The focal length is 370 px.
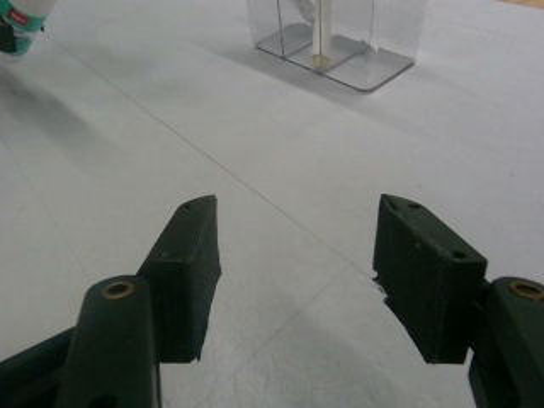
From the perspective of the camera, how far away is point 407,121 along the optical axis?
229mm

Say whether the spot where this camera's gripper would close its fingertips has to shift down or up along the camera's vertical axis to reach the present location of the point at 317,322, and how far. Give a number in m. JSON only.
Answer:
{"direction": "down", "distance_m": 0.041}

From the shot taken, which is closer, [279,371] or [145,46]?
[279,371]

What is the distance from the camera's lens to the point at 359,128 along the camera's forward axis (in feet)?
0.751

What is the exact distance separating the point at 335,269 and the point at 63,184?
0.173 metres

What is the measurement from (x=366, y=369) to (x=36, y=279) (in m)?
0.158

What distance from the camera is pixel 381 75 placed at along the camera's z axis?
0.823 feet

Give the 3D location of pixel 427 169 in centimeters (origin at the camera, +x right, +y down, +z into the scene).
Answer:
(8.3, -1.9, 20.0)

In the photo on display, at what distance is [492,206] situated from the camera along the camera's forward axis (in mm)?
179

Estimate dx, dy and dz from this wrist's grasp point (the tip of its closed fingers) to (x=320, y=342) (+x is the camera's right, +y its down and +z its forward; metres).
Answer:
(0.012, 0.047, 0.031)

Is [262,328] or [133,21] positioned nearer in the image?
[262,328]

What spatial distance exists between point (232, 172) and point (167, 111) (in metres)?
0.089

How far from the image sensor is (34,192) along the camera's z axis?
8.75 inches

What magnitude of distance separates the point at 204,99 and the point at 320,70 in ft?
0.289

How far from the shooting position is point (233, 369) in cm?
14.0

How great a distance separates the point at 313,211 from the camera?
0.618 ft

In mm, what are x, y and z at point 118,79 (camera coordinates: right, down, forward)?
(-131, -106, 310)

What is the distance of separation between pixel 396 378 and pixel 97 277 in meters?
0.138

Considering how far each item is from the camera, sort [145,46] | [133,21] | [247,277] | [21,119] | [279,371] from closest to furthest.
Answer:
[279,371]
[247,277]
[21,119]
[145,46]
[133,21]

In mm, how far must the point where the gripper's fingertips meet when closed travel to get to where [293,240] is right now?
66

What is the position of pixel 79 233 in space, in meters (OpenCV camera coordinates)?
(-0.104, 0.016, 0.196)

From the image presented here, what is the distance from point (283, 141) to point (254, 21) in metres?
0.133

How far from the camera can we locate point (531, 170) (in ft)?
0.628

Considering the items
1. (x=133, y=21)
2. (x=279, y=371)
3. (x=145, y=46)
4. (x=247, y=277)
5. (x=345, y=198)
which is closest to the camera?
(x=279, y=371)

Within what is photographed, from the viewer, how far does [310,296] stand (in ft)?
0.515

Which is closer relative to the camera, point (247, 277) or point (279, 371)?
point (279, 371)

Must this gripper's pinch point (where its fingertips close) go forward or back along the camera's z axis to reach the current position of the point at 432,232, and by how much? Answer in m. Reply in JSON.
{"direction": "back", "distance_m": 0.032}
